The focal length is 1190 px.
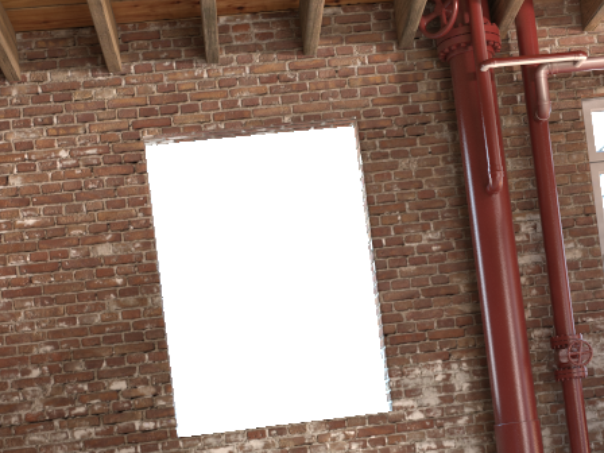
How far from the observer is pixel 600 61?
7145 mm

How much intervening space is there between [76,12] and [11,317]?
1798 millimetres

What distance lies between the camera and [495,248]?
698cm

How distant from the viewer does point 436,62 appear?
24.6 feet

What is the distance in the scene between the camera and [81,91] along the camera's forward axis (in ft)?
24.1

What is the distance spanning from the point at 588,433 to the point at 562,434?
0.23 metres

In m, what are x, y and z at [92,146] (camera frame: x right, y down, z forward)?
(-1.24, -0.46, 7.30)

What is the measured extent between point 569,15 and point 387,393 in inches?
103

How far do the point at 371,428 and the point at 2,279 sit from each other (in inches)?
92.2

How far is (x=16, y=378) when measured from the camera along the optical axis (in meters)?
7.01

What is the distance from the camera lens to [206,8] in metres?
6.68

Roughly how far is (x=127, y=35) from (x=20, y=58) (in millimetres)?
638

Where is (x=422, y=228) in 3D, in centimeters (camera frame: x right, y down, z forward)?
(74, 2, 730)

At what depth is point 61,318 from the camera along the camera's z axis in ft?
23.2

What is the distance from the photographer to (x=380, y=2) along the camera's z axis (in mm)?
7532

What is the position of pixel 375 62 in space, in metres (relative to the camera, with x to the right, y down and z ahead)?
(0.45, -0.99, 7.48)

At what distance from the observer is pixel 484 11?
727 centimetres

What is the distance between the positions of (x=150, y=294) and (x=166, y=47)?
1.49 meters
